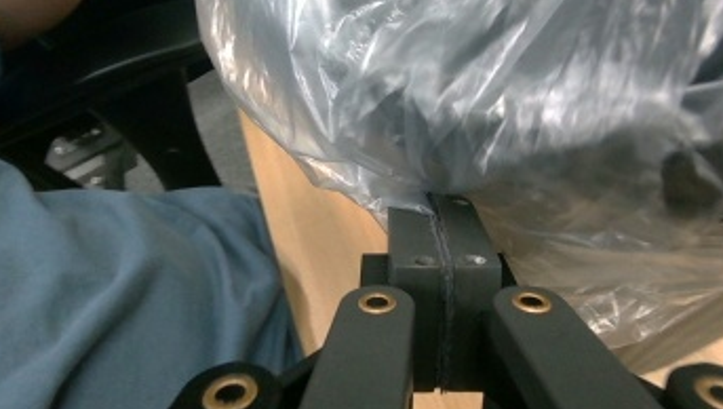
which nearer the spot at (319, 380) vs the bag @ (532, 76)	the spot at (319, 380)
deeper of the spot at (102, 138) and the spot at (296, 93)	the spot at (102, 138)
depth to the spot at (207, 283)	343 millimetres
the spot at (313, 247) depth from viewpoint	388 millimetres
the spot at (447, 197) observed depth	112 millimetres
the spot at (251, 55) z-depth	139 millimetres
